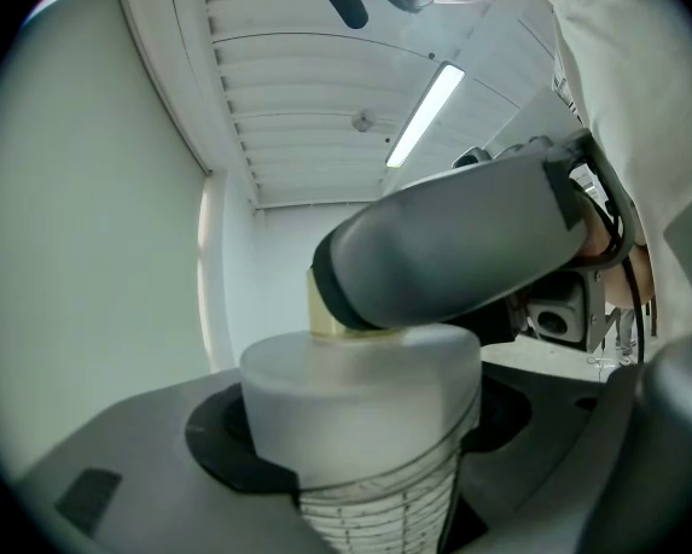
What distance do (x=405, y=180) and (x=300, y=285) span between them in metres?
2.561

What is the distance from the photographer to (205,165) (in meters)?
1.458

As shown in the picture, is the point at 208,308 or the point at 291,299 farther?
the point at 291,299

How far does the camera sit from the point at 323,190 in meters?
2.889

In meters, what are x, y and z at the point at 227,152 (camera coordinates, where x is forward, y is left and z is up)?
(1.442, 1.212, 1.220)

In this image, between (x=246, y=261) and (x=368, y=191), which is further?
(x=368, y=191)

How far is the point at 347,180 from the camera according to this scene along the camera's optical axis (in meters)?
2.763

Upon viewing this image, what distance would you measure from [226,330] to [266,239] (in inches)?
66.78

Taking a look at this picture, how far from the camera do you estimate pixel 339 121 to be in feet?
5.330

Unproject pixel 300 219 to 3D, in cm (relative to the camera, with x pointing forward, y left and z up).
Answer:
(283.9, 75.2, 93.3)

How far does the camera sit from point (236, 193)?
1.874 meters

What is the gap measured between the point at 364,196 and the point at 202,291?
108.79 inches

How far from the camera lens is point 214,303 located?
1.340 m

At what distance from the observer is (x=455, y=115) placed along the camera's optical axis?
1.506m

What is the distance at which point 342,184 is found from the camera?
9.285 feet

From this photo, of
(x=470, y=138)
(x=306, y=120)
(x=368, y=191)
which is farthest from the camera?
(x=368, y=191)

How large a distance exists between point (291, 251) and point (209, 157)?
1638 mm
